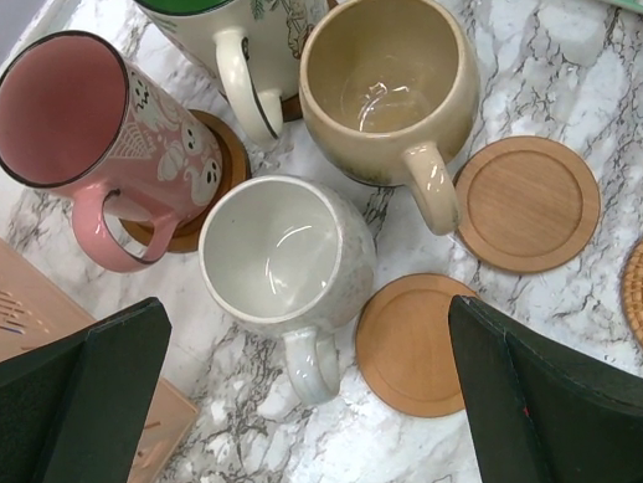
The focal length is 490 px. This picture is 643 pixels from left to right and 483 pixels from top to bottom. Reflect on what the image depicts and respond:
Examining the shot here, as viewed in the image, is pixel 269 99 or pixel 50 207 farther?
pixel 50 207

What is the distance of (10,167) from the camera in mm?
256

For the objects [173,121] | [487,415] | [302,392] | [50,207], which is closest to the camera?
[487,415]

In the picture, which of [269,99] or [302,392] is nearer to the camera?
[302,392]

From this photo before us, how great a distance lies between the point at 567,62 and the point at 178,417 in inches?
13.76

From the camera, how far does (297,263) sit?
328 mm

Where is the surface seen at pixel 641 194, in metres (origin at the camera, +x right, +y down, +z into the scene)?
(0.199, -0.029, 0.297)

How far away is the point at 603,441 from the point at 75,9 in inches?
19.75

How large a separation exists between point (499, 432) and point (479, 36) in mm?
305

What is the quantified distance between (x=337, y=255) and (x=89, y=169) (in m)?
0.130

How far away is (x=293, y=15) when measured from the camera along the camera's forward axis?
28.3cm

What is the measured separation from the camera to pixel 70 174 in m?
0.285

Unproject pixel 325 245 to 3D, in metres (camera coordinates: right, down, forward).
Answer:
(0.003, 0.003, 0.325)

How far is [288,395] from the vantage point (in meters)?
0.328

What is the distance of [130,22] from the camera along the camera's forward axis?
16.24 inches

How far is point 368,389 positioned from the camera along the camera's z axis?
316 millimetres

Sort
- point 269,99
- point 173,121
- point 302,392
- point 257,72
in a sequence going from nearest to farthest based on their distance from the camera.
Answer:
point 302,392
point 173,121
point 257,72
point 269,99

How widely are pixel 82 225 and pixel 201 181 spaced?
0.094 m

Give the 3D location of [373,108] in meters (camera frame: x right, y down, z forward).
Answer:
(0.035, -0.091, 0.333)

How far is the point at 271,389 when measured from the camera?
33.2 cm

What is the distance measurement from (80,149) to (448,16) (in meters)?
0.226

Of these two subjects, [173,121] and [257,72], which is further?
[257,72]

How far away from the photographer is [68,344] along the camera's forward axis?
10.2cm
